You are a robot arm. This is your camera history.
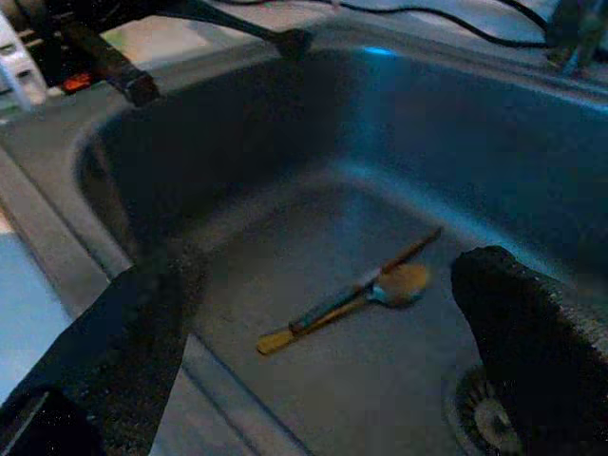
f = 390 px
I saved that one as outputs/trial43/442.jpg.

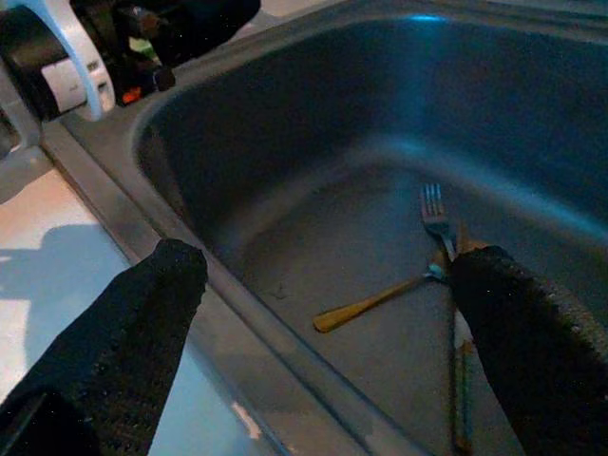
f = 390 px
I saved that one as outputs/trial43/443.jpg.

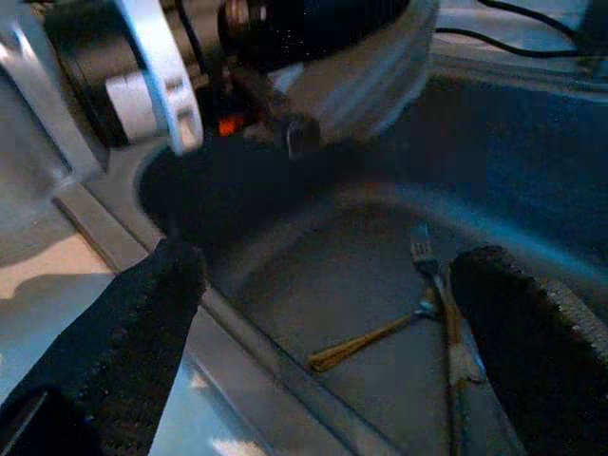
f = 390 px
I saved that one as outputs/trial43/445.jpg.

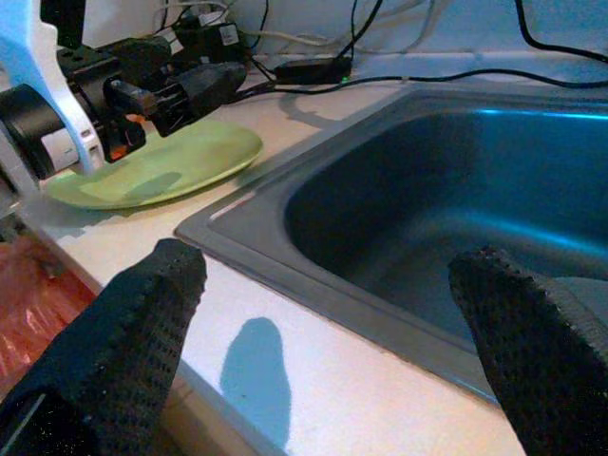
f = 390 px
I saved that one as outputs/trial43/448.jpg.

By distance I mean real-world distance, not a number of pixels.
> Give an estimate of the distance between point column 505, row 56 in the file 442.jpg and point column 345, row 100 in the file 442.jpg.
approximately 16.6 centimetres
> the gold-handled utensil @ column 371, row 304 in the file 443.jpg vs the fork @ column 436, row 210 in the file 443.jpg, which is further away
the fork
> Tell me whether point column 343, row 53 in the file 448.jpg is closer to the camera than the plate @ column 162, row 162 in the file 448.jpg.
no
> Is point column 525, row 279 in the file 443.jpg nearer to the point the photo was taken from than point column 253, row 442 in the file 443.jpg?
yes
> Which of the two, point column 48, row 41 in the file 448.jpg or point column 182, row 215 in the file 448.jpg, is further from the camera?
point column 182, row 215 in the file 448.jpg
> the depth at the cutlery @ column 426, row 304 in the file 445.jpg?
approximately 38.5 centimetres
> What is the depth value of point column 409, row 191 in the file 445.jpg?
approximately 48.0 centimetres
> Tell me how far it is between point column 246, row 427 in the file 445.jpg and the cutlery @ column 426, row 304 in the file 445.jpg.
approximately 29.8 centimetres
